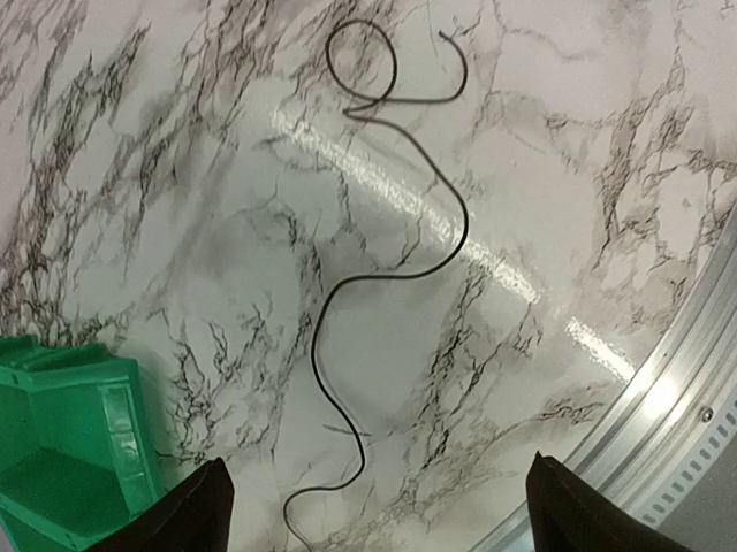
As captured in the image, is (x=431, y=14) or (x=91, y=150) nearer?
(x=431, y=14)

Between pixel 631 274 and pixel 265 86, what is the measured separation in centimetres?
22.8

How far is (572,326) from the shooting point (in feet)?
0.63

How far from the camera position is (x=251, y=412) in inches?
8.54

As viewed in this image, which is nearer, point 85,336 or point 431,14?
point 431,14

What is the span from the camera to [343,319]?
0.20 m

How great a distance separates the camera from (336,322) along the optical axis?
0.20 meters

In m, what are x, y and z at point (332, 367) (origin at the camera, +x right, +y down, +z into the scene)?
(-0.024, 0.046, 0.207)

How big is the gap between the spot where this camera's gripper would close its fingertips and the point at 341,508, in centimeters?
15.9

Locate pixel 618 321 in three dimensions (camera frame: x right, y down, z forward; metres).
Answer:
(0.136, 0.021, 0.188)

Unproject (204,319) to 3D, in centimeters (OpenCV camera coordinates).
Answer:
(-10.0, 2.1, 21.2)

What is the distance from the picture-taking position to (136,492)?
0.19m

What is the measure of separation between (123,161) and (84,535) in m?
0.25

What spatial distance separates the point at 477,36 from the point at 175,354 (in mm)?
256

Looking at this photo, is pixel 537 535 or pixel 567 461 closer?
pixel 537 535

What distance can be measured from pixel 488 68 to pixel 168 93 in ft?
0.62

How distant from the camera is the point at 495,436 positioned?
0.20 metres

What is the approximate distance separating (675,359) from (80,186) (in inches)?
16.00

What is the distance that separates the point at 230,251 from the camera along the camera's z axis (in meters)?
0.20

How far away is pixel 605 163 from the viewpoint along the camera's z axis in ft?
0.58

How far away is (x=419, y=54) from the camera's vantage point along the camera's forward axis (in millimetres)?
180

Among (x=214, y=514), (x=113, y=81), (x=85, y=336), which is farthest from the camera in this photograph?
(x=85, y=336)

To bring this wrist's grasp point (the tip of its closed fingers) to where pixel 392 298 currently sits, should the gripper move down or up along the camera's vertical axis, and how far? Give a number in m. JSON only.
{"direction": "up", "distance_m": 0.046}

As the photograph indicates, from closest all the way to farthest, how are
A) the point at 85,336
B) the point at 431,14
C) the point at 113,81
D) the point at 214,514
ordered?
1. the point at 214,514
2. the point at 431,14
3. the point at 113,81
4. the point at 85,336

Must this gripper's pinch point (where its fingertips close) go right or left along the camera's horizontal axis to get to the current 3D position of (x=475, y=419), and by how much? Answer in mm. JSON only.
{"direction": "right", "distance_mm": 55}

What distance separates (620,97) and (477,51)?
8.5 cm

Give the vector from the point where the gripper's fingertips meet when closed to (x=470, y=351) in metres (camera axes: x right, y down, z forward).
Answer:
(0.049, -0.017, 0.106)
